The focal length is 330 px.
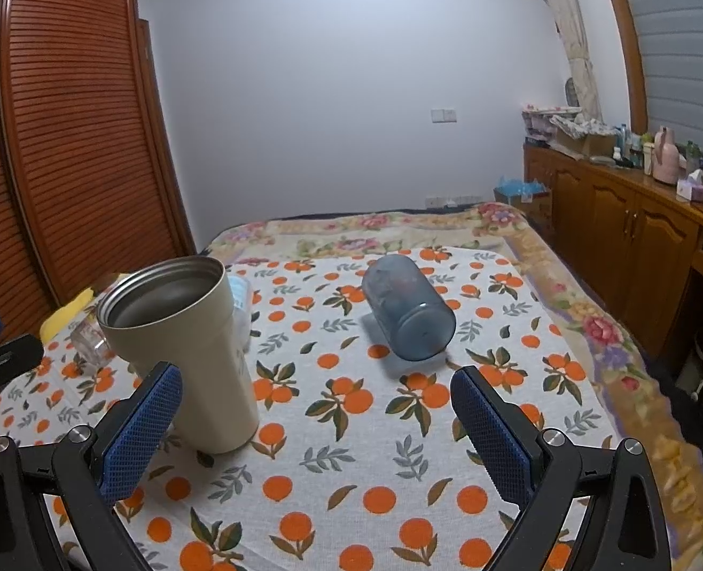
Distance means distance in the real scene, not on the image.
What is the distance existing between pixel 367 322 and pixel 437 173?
2.021 meters

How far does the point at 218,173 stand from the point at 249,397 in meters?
2.319

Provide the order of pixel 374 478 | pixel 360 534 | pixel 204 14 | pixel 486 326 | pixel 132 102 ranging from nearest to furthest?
pixel 360 534
pixel 374 478
pixel 486 326
pixel 132 102
pixel 204 14

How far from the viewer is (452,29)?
159.3 centimetres

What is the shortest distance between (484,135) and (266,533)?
2350 millimetres

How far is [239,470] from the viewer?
0.665 ft

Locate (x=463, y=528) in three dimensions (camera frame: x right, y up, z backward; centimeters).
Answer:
(7.3, -14.9, -15.4)

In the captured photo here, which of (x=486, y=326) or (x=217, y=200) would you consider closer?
(x=486, y=326)

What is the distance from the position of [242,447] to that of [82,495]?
203 mm

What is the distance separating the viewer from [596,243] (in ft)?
4.182

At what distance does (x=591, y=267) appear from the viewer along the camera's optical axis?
1.339 m

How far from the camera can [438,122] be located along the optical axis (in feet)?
6.365

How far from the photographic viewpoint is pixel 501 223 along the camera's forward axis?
121.3cm

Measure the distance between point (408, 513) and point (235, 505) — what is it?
0.115 metres

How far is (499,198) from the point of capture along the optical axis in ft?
6.083

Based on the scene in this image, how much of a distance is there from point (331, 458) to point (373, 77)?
2166mm

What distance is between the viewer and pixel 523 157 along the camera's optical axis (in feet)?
6.572

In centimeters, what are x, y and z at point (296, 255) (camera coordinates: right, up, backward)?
(-20.4, 11.1, -120.3)

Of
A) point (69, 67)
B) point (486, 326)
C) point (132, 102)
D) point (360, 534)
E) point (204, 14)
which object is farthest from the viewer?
point (204, 14)

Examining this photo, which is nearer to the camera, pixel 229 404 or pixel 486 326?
pixel 229 404

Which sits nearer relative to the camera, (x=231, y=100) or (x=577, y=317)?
(x=577, y=317)

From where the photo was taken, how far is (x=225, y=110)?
1928mm

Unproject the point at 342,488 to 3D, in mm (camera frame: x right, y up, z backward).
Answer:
(-3, -136, -191)
